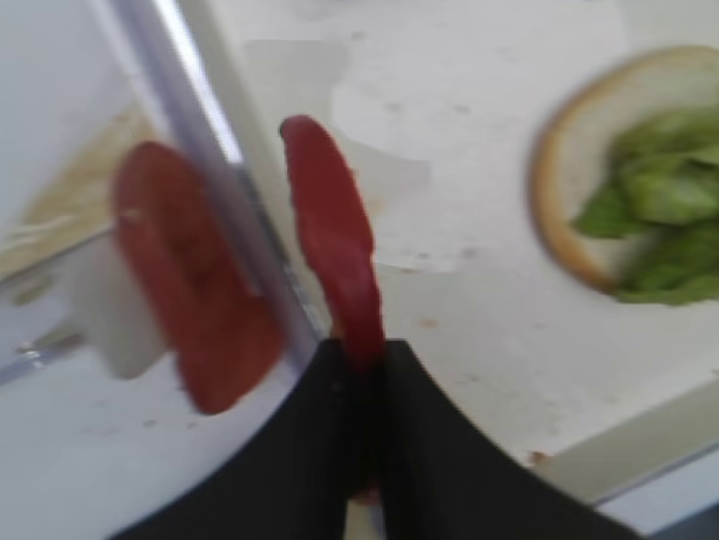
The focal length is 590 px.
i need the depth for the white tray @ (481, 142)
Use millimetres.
Maybe 209 millimetres.

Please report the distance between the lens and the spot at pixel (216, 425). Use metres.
It's 0.236 metres away.

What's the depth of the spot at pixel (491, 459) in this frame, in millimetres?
The spot at pixel (491, 459) sits about 75 millimetres away.

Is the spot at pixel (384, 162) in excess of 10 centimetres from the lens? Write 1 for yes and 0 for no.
1

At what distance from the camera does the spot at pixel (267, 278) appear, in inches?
About 8.2 inches.

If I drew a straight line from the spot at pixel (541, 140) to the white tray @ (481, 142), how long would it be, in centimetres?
approx 2.1 centimetres

